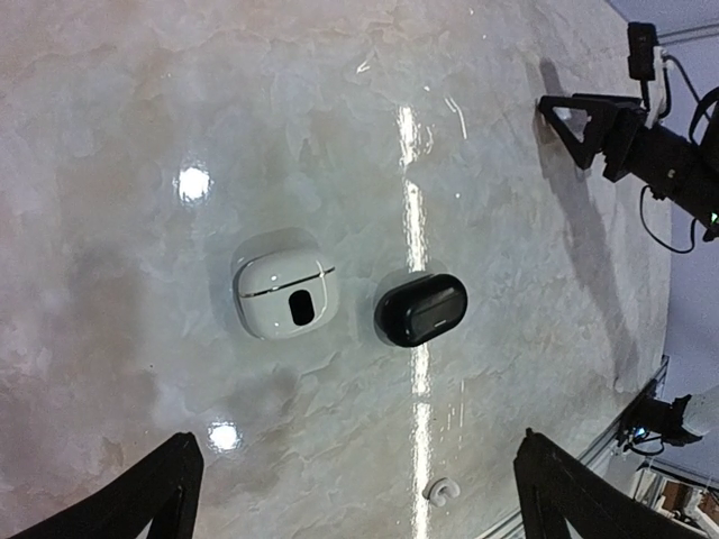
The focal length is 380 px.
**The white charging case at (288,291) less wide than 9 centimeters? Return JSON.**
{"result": true}

